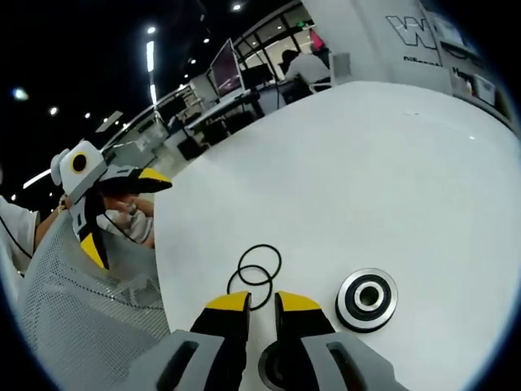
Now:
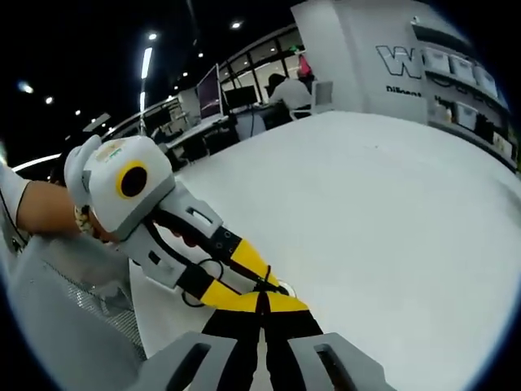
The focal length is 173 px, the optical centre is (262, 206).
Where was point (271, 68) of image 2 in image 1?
[281, 46]
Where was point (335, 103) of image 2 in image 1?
[355, 75]
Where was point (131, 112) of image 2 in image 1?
[143, 106]
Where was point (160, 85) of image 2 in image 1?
[169, 75]
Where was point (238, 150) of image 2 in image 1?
[265, 123]
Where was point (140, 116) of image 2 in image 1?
[154, 108]
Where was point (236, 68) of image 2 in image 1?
[244, 50]
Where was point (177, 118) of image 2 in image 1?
[193, 104]
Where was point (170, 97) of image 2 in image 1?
[182, 86]
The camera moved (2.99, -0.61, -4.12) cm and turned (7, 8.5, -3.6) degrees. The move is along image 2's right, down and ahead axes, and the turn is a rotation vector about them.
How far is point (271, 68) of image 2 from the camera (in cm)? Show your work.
In image 1: (281, 46)
Lens distortion: too large to triangulate
Depth ≈ 292.7 cm
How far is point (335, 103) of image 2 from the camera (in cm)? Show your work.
In image 1: (355, 75)
Lens distortion: too large to triangulate
Depth ≈ 175.1 cm
